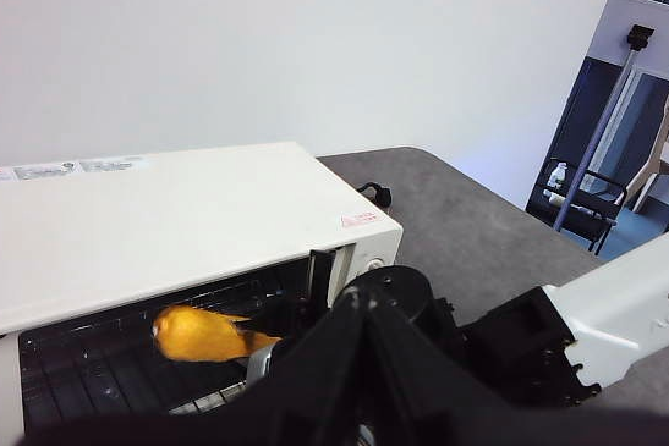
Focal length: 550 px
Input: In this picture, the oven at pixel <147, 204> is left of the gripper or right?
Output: Left.
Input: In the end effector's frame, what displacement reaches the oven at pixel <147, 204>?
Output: Left by 19.0cm / down by 10.8cm / forward by 34.5cm.
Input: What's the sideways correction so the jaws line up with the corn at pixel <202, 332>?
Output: Left by 12.2cm.
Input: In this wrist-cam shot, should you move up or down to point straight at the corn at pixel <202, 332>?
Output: Down.
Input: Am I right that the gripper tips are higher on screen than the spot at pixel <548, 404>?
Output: Yes.
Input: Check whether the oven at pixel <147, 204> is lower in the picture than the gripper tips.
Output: No.
